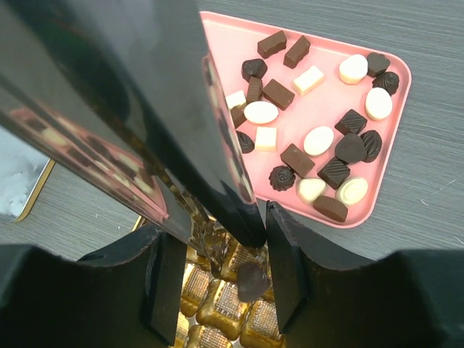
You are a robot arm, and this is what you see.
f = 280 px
Move the heart-shaped chocolate located at column 350, row 150, not the camera: which way, horizontally, gets it centred in the image?
=> Left
Straight-line distance from the fingertips of the gripper to the dark chocolate located at column 283, row 177: at most 28cm? True or false?
=> True
As the camera sees it, how much left or right, up or down, and forward or back does the pink tray located at column 234, row 38 need to travel to get to the dark chocolate located at column 283, row 177?
=> Right by 5.3cm, down by 18.8cm, back by 7.1cm
